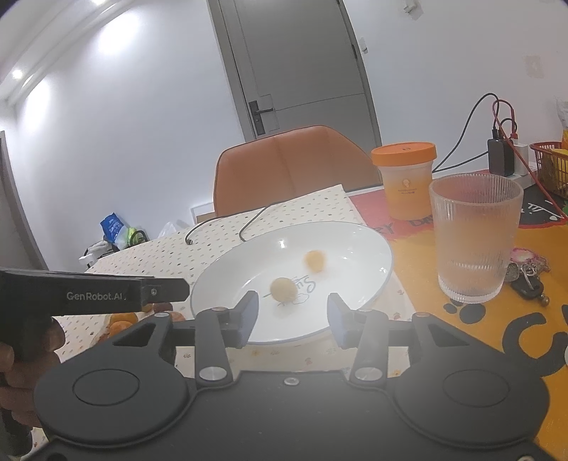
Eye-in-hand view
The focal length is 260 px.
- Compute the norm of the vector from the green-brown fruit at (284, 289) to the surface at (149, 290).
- 12.9 cm.
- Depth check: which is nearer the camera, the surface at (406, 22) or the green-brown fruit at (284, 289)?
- The green-brown fruit at (284, 289).
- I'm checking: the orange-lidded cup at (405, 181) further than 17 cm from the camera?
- Yes.
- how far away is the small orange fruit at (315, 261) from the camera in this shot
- 28.5 cm.
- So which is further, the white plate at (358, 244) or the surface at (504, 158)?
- The surface at (504, 158).
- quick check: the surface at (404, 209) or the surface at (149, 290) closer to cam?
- The surface at (149, 290).
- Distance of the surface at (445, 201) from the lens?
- 16.8 cm.
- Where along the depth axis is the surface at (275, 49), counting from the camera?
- 139.1 cm.
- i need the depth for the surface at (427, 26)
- 62.4 cm.
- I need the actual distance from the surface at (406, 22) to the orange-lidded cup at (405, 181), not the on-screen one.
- 93.2 cm.
